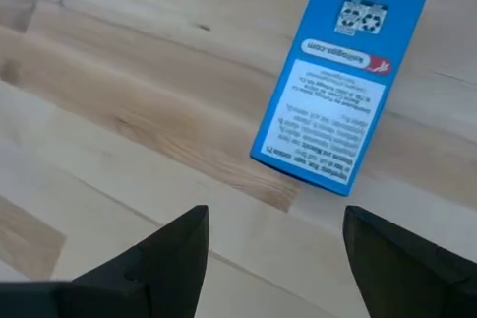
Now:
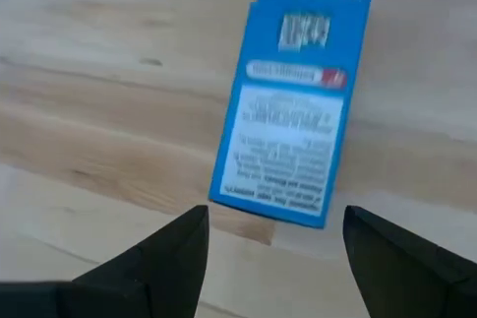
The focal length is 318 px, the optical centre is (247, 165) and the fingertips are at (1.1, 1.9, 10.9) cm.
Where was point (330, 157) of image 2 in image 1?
[365, 134]
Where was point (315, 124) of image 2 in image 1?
[356, 104]
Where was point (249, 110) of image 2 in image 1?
[298, 82]
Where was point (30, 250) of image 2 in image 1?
[66, 185]
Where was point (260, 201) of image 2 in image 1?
[295, 164]
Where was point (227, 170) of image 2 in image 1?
[270, 132]
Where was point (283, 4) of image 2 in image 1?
out of view
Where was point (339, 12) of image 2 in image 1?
[396, 5]
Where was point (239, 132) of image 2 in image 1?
[286, 100]
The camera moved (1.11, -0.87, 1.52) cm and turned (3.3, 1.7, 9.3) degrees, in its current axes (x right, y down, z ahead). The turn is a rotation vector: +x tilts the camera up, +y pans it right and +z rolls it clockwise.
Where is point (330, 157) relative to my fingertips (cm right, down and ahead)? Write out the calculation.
Match in image 1: (365, 134)
Lens distortion: small
With the camera's turn undone = (365, 134) rotated by (-3.3, -1.7, -9.3) degrees = (349, 135)
Shift in y = 135 - 157 = -22 px
Pixels from centre = 135 - 165 = -30 px
Depth = (focal length × move down - pixels from centre × move ahead) / shift = (318 × (-0.87) - (-30) × 1.52) / (-22) = (-276.66 - (-45.6)) / (-22) = -231.06 / (-22) = 10.5 cm
Right of the camera = (x - centre x) × depth / focal length = (330 - 247) × 10.5 / 318 = 2.7 cm
Down from the camera = (y - centre y) × depth / focal length = (157 - 165) × 10.5 / 318 = -0.3 cm
From the fingertips = (right, down, depth) - fingertips = (2.7, -0.3, 10.5) - (1.1, 1.9, 10.9) = (1.6, -2.2, -0.4) cm
Would the fingertips close on that exact spot? no
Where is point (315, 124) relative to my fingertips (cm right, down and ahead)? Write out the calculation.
Match in image 1: (356, 104)
Lens distortion: small
With the camera's turn undone = (356, 104) rotated by (-3.3, -1.7, -9.3) degrees = (335, 108)
Shift in x = 335 - 315 = 20 px
Pixels from centre = 335 - 247 = 88 px
Depth = (focal length × move right - pixels from centre × move ahead) / shift = (318 × 1.11 - 88 × 1.52) / 20 = (352.98 - 133.76) / 20 = 219.22 / 20 = 11.0 cm
Right of the camera = (x - centre x) × depth / focal length = (315 - 247) × 11.0 / 318 = 2.4 cm
Down from the camera = (y - centre y) × depth / focal length = (124 - 165) × 11.0 / 318 = -1.4 cm
From the fingertips = (right, down, depth) - fingertips = (2.4, -1.4, 11.0) - (1.1, 1.9, 10.9) = (1.3, -3.3, 0.1) cm
Would the fingertips close on that exact spot? no
